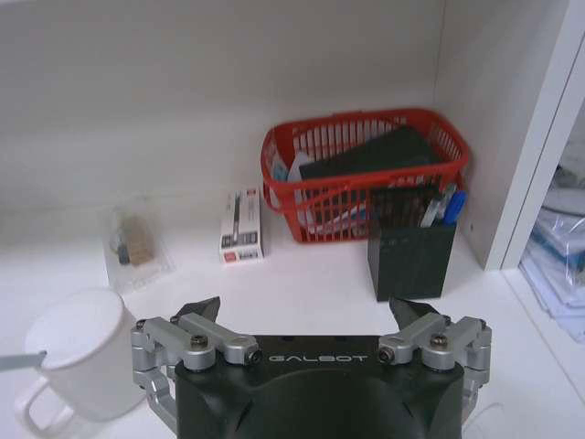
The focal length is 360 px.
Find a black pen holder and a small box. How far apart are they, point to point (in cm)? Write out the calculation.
Black pen holder: pixel (412, 255), depth ≈ 36.1 cm
Small box: pixel (240, 223), depth ≈ 51.7 cm
Difference in the image plane ≈ 19.6 cm
Depth difference = 51.7 - 36.1 = 15.6 cm
Total distance = √(difference in the image plane² + depth difference²) = √(19.6² + 15.6²) = 25.1 cm
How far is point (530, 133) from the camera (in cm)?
31.4
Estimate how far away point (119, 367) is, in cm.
31.8
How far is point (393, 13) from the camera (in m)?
0.463
